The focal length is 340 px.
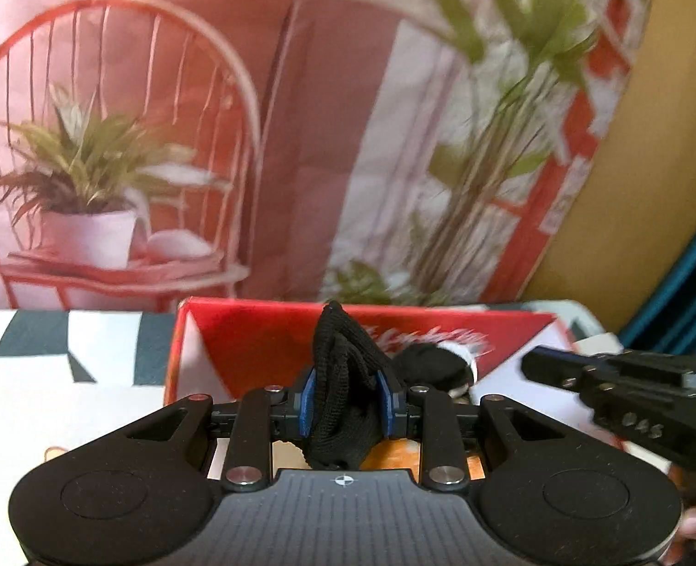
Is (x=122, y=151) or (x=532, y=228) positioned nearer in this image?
(x=122, y=151)

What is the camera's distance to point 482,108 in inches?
13.05

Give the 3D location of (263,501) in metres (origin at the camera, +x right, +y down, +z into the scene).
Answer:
(-0.015, 0.038, 0.050)

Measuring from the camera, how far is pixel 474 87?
1.026 feet

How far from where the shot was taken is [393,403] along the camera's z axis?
10.4 centimetres

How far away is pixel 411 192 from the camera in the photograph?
394 millimetres

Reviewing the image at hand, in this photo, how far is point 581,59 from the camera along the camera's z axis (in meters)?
0.29

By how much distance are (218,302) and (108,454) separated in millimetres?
128

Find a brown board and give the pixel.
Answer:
(636, 166)

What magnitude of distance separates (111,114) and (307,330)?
0.933ft

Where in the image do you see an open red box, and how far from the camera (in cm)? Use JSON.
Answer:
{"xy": [259, 336], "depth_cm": 19.7}

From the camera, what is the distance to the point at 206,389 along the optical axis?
187mm

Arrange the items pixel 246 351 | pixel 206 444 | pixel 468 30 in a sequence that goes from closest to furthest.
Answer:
pixel 206 444, pixel 246 351, pixel 468 30

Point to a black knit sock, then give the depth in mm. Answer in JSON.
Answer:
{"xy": [338, 350], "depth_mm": 131}

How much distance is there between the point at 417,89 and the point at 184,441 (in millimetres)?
352

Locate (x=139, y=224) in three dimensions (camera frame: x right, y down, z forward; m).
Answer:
(-0.235, -0.067, 0.335)

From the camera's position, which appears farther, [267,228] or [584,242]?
[584,242]

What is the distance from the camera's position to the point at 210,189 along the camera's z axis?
0.33 metres

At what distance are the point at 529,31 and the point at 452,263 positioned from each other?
1.115ft

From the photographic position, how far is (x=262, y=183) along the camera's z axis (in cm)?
34.7
